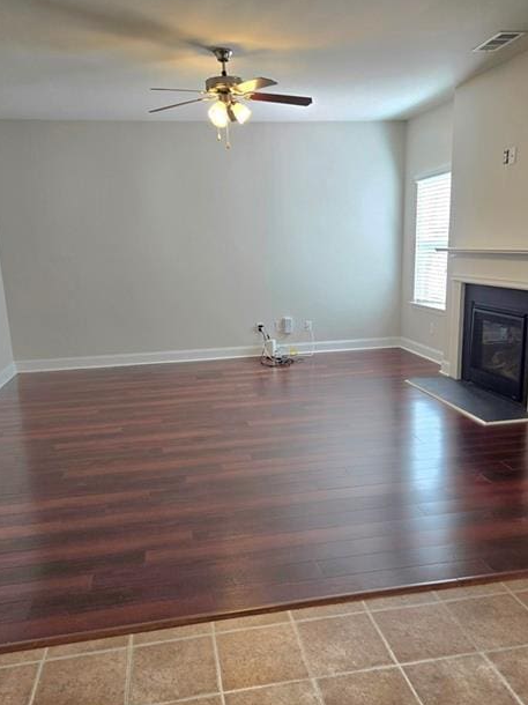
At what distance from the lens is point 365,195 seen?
253 inches

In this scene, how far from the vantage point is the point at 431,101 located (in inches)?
210

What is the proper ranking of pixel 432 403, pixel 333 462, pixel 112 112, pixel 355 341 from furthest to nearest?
pixel 355 341
pixel 112 112
pixel 432 403
pixel 333 462

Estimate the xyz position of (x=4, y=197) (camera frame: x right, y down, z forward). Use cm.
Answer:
(-279, -167, 577)

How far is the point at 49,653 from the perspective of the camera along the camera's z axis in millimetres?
1822

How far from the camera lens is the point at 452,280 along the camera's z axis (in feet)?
16.7

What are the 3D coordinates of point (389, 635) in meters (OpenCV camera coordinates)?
(0.45, 1.00, 1.85)

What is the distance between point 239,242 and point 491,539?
182 inches

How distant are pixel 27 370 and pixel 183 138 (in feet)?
10.4

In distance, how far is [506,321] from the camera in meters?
4.40

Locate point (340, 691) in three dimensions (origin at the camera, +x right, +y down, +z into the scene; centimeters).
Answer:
(24, 106, 163)

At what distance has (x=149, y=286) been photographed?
6187mm

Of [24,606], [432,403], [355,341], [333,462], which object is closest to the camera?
[24,606]

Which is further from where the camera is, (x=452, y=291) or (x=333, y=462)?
(x=452, y=291)

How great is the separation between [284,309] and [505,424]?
323 cm

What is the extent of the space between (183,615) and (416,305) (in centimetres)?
510

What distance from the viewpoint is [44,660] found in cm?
179

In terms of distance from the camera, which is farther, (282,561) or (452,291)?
(452,291)

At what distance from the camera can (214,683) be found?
5.49 feet

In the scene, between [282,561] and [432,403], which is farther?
[432,403]

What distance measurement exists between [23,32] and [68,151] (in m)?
2.56

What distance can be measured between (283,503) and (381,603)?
2.93 feet

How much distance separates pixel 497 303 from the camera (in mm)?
4494
